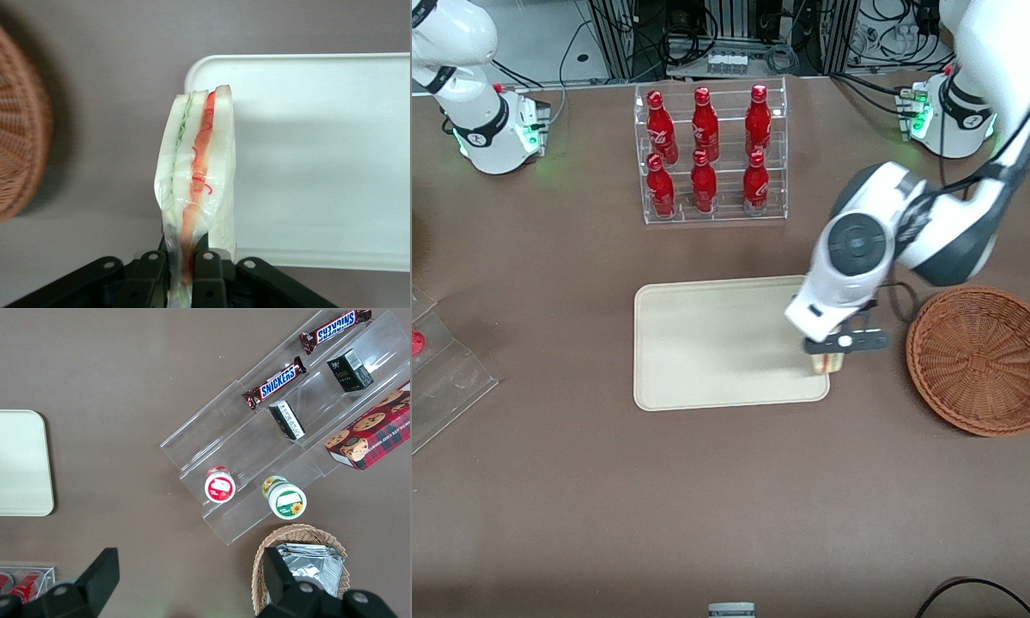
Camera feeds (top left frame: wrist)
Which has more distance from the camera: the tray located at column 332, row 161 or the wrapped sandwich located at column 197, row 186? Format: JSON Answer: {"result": "tray"}
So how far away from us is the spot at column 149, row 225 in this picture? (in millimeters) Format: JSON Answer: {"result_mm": 345}
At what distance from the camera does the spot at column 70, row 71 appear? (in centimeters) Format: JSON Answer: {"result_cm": 28.7}
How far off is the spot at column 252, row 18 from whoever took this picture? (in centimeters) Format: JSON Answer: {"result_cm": 25.6}
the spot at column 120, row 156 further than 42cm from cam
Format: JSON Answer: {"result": false}
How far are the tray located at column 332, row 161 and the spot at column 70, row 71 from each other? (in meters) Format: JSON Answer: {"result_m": 0.326}
